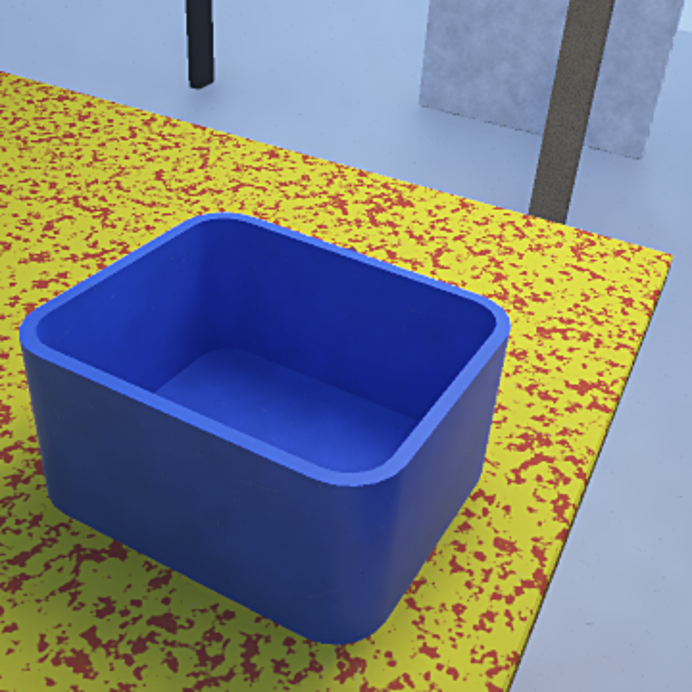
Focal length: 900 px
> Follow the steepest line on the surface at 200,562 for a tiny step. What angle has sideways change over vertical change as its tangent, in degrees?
0 deg
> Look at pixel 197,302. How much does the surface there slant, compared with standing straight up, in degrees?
0 deg
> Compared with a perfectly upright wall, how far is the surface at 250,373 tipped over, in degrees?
90 deg
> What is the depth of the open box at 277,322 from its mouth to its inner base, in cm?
9.0 cm
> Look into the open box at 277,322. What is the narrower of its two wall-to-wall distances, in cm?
14.6 cm
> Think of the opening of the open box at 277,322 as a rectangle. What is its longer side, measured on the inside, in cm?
17.8 cm
